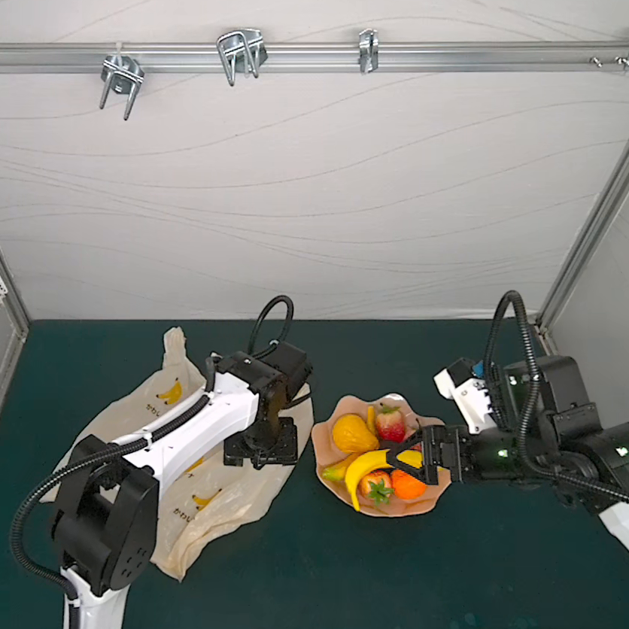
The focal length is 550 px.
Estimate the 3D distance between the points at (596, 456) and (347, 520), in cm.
48.7
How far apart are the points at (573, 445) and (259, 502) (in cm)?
52.1
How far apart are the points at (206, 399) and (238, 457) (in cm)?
23.7
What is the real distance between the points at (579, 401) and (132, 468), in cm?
43.7
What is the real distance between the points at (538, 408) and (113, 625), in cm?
51.0
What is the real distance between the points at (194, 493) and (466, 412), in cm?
46.1
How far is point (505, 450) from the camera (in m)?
0.593
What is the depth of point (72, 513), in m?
0.523
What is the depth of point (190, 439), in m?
0.564
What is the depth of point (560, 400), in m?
0.534
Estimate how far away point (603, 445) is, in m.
0.488
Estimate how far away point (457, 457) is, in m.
0.611
